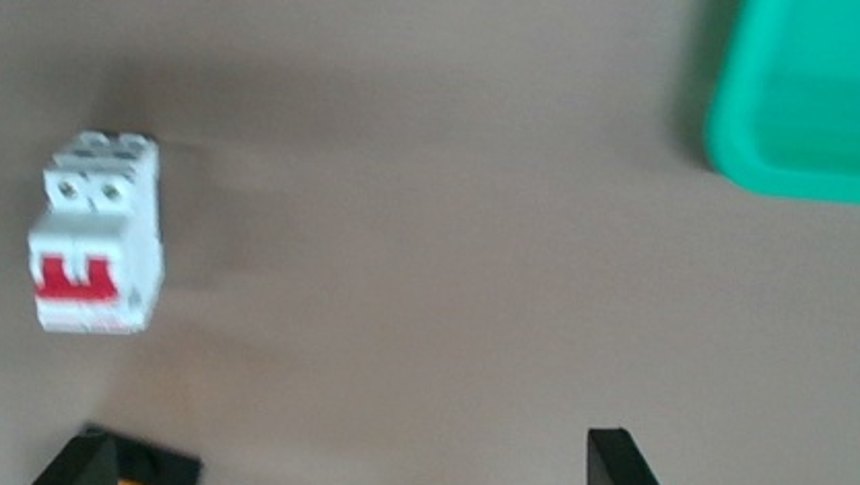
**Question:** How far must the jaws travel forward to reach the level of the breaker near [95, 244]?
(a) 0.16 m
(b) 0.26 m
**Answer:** a

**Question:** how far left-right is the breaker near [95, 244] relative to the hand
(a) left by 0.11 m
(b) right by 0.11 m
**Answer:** a

